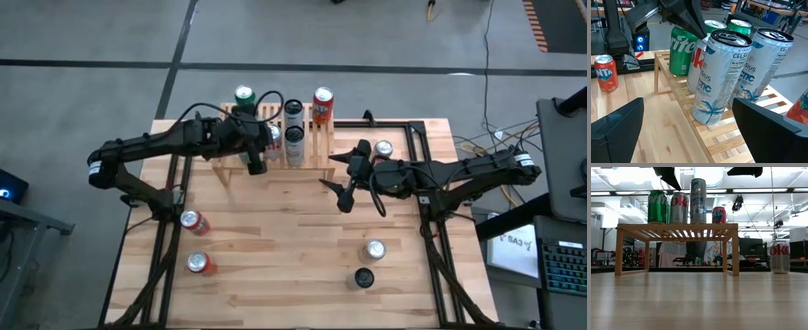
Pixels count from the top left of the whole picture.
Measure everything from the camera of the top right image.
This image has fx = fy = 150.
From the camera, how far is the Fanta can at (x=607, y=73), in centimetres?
roughly 48.0 cm
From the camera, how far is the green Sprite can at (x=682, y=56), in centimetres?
roughly 32.9 cm
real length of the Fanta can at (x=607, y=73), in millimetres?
roughly 128 mm
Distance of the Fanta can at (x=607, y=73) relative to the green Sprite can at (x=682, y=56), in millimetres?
roughly 286 mm
